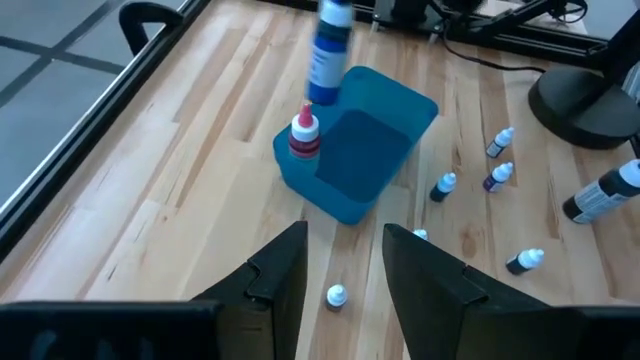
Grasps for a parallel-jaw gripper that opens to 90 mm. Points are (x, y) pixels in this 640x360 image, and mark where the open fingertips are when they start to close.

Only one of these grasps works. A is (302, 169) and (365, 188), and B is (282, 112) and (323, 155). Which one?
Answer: B

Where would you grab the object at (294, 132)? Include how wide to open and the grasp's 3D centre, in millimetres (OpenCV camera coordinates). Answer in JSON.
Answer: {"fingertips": [[270, 151], [331, 120]], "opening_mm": 77, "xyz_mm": [-20, -49, 334]}

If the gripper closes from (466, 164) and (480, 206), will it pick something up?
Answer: No

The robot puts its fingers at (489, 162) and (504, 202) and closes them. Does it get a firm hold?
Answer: Yes

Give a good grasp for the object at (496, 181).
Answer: [[491, 163], [497, 199]]

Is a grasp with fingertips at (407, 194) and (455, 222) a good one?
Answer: No

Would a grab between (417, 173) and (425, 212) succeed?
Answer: No

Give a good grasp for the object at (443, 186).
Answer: [[425, 182], [453, 201]]

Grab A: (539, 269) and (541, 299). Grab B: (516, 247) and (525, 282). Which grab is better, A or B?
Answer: B

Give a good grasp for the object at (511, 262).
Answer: [[507, 248], [533, 280]]

